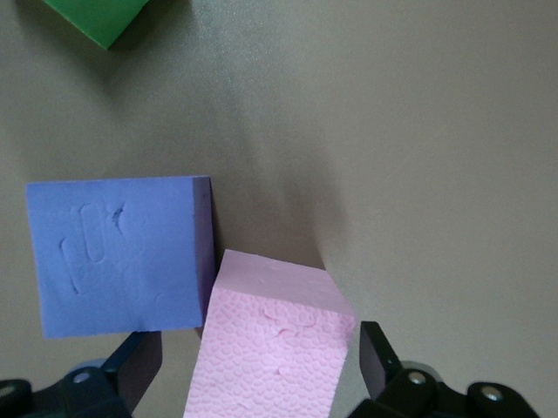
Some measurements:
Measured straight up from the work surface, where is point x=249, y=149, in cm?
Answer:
Its height is 0.0cm.
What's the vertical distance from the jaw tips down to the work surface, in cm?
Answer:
The drop is 3.5cm.
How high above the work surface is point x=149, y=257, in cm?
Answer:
It's 6.4cm up.
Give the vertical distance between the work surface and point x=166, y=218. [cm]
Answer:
Its height is 6.4cm.
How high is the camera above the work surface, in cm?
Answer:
The camera is at 18.9cm.
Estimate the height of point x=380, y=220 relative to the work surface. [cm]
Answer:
Its height is 0.0cm.
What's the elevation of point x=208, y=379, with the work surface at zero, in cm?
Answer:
Its height is 6.2cm.
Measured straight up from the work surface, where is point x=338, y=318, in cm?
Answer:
Its height is 6.3cm.
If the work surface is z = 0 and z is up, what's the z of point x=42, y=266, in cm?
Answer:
Its height is 6.6cm.
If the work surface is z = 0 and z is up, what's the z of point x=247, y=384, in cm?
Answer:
It's 6.3cm up.
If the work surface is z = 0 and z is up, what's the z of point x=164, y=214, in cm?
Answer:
Its height is 6.4cm.
